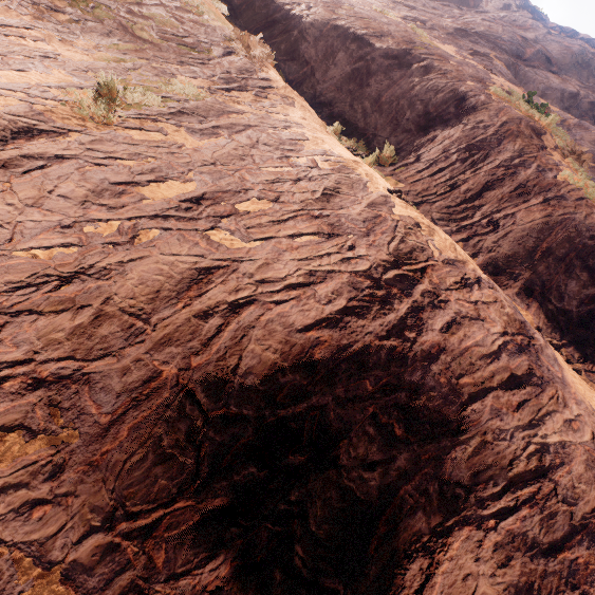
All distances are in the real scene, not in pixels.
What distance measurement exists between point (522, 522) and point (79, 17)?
1087 centimetres

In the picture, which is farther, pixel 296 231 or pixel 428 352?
pixel 296 231

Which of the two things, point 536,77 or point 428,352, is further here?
point 536,77

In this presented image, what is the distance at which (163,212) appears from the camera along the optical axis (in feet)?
13.9

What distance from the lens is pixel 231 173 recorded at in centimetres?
513

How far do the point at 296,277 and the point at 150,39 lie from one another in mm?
7359

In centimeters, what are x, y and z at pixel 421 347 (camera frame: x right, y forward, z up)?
(138, 378, -56)

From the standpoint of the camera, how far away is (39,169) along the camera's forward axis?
407 cm

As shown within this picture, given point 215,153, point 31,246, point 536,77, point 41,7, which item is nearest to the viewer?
point 31,246

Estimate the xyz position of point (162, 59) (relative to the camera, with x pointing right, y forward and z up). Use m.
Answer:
(-2.96, 7.40, 5.21)

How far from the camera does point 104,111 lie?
16.7ft

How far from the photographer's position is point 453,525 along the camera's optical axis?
326 centimetres

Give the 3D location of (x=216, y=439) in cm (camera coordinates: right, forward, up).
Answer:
(-76, 318, -133)

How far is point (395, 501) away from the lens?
3.36 m

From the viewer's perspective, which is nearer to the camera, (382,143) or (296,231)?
(296,231)

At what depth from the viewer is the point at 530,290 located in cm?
710

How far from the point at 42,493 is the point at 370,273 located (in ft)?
12.4

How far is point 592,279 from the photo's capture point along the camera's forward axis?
7.28 meters

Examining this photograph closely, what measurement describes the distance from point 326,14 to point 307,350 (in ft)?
41.1

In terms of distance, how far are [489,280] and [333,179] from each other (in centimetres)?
291

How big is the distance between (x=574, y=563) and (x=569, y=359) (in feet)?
11.2

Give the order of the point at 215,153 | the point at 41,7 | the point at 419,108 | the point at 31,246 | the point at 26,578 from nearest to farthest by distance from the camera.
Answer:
the point at 26,578 → the point at 31,246 → the point at 215,153 → the point at 41,7 → the point at 419,108

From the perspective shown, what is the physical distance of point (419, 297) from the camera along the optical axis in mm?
4150
